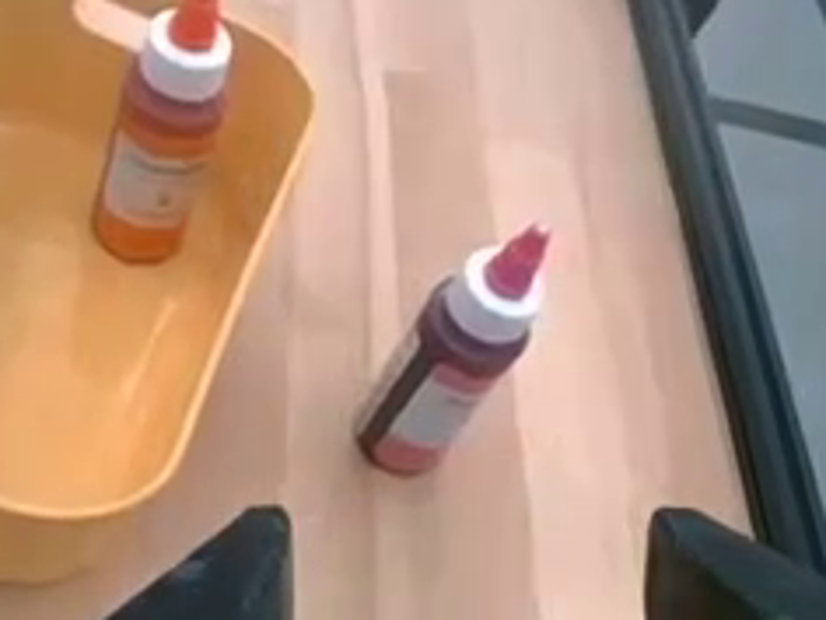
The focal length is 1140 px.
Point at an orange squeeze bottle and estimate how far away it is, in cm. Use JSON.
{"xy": [159, 117], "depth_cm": 36.9}
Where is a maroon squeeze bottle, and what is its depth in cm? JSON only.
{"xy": [446, 359], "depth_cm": 36.2}
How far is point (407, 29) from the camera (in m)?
0.56
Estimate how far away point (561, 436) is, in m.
0.45
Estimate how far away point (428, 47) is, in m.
0.56
